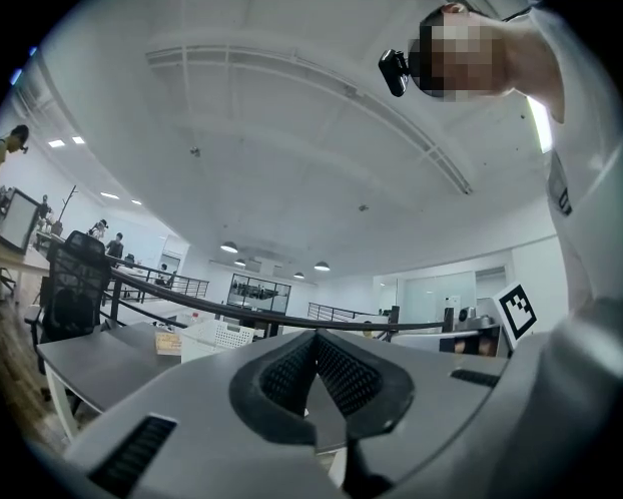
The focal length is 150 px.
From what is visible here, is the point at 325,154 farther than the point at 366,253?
No

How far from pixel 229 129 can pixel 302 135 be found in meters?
1.29

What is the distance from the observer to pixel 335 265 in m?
6.35

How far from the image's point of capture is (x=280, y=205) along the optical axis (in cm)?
380.3

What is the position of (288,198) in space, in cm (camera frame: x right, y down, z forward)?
(-54.6, -123.3, 353.9)

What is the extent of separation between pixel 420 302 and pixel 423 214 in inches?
107.06

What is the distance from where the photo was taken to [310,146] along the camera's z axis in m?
2.31

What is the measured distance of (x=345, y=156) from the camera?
2389 mm

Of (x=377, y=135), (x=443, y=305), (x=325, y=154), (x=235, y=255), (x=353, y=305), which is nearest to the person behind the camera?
(x=377, y=135)

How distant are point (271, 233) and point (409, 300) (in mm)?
5179

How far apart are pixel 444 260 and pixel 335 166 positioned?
10.283 feet

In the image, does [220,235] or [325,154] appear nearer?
[325,154]

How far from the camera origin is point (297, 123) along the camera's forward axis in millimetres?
1951

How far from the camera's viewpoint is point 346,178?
281.6 centimetres

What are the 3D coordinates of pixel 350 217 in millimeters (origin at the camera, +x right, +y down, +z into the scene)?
(1013, -832, 3853)

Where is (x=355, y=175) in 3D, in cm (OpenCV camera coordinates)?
(84.8, -143.6, 271.1)

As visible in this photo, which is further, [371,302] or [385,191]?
[371,302]

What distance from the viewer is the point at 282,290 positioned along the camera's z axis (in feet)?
23.39

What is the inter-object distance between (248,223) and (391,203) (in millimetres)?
4197

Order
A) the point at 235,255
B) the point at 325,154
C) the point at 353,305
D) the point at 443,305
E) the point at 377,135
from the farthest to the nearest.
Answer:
the point at 235,255 > the point at 353,305 > the point at 443,305 > the point at 325,154 > the point at 377,135

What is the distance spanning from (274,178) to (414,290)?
17.138 ft

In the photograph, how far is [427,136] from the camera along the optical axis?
4.745ft

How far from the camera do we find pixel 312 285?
24.431ft
